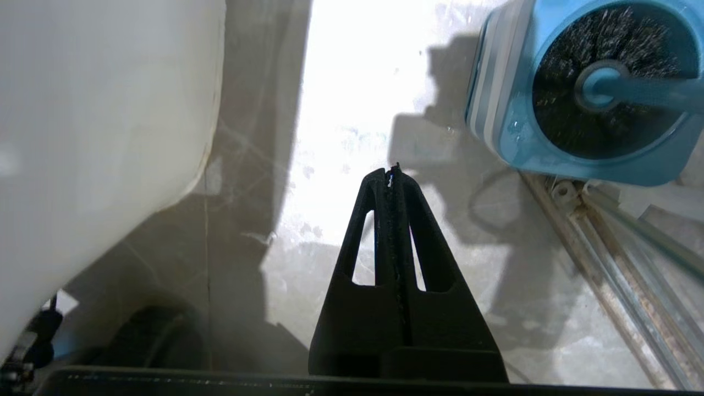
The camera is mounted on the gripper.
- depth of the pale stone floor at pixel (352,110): 0.365 m
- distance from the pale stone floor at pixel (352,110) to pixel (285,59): 0.085 m
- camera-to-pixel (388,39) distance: 0.336 m
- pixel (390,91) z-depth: 0.354 m
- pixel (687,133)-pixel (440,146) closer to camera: pixel (687,133)
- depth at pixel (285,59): 0.357 m
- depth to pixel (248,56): 0.360 m
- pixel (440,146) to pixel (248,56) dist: 0.219 m
